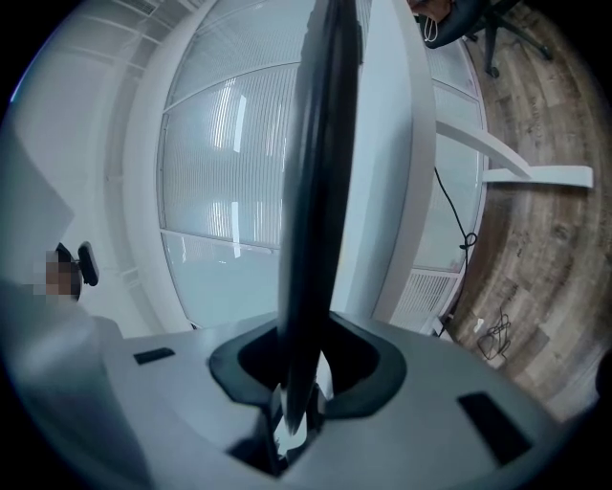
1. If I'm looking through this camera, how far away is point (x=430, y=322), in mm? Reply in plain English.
The range from the camera to point (x=430, y=322) is 699 millimetres.
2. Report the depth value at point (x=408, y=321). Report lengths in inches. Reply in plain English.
The z-distance from the camera to point (x=408, y=321) is 28.9 inches.
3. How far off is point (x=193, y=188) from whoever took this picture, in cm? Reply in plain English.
The estimated depth of point (x=193, y=188) from the camera is 77.7 centimetres.
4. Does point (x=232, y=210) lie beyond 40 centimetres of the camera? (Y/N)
Y
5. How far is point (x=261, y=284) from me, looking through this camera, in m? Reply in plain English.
Point (x=261, y=284) lies at roughly 0.880 metres from the camera.
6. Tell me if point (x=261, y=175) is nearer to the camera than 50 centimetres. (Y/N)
N
